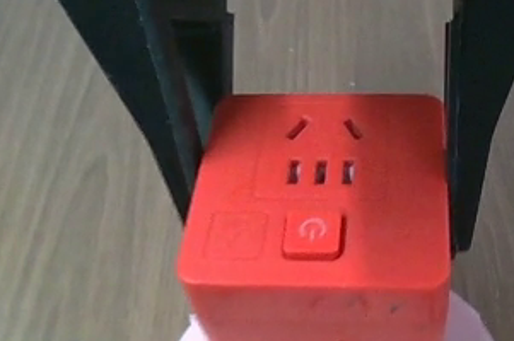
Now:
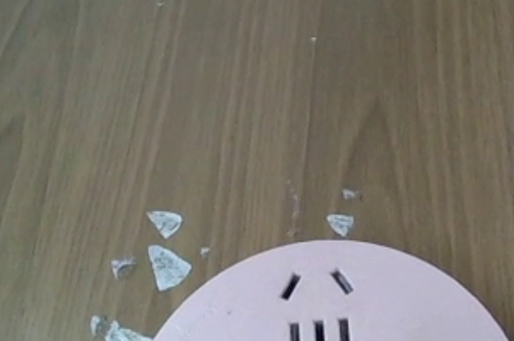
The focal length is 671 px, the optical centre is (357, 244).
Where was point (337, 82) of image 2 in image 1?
hidden
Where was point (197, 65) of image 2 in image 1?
hidden
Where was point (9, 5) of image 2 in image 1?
[80, 66]
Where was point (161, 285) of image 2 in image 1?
hidden
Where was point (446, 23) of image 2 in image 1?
hidden
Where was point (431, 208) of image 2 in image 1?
hidden
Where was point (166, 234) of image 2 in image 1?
hidden
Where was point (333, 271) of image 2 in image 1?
hidden
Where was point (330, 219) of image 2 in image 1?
hidden
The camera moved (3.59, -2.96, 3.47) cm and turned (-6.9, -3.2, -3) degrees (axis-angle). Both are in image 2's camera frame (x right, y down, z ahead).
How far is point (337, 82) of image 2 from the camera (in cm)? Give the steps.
Same point in image 1: hidden, so can't triangulate
Estimated depth ~ 24.7 cm
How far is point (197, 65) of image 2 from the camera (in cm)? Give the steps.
Same point in image 1: hidden, so can't triangulate
Estimated depth ~ 25.4 cm
